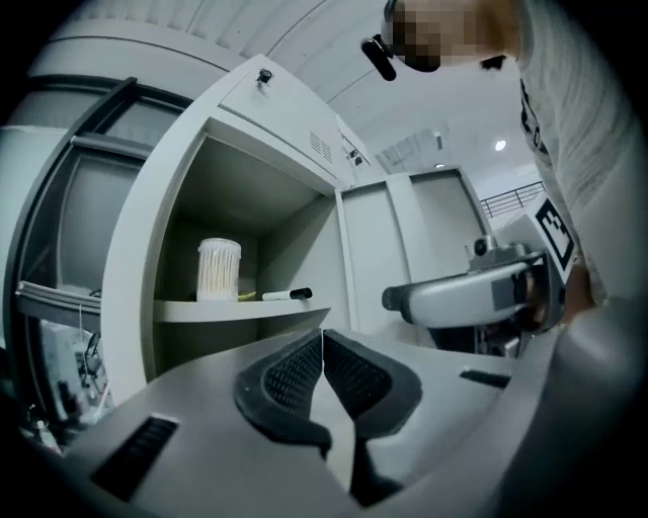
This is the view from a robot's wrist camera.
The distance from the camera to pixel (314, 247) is 342 mm.
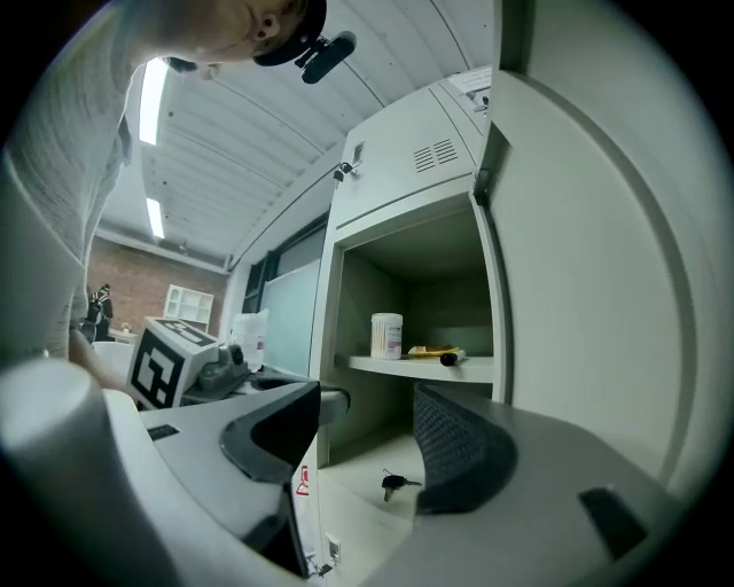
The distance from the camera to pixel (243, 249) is 2806 mm.
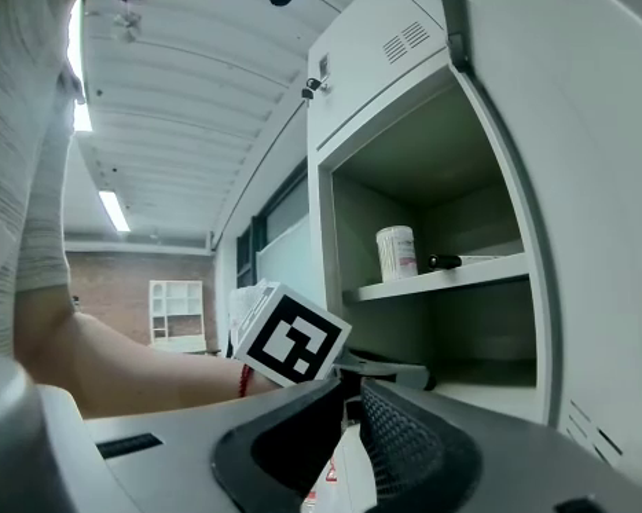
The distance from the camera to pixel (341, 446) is 240 mm.
